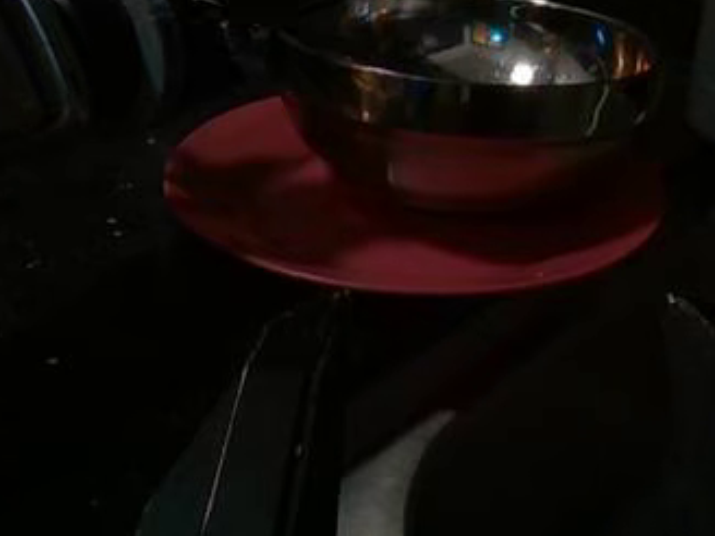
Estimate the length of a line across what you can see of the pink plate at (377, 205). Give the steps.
True size ≈ 19.0 cm
Edge pixels: (169, 167), (632, 252)
Size in pixels = √((632 − 169)² + (252 − 167)²) = 471 px
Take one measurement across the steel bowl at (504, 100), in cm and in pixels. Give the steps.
True size ≈ 13.8 cm
Edge pixels: (288, 100), (655, 100)
Size in pixels = 655 − 288 = 367 px
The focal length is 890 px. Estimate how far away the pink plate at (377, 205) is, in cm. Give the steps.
Depth = focal length × true size / size in pixels = 890 × 19.0 / 471 = 35.9 cm
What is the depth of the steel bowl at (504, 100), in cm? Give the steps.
Depth = focal length × true size / size in pixels = 890 × 13.8 / 367 = 33.5 cm
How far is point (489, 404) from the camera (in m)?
0.326
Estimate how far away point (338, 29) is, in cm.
40.0
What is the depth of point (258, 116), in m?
0.430
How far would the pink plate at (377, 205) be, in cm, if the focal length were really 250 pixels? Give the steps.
Depth = focal length × true size / size in pixels = 250 × 19.0 / 471 = 10.1 cm
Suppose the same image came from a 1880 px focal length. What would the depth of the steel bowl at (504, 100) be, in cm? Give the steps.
Depth = focal length × true size / size in pixels = 1880 × 13.8 / 367 = 70.7 cm
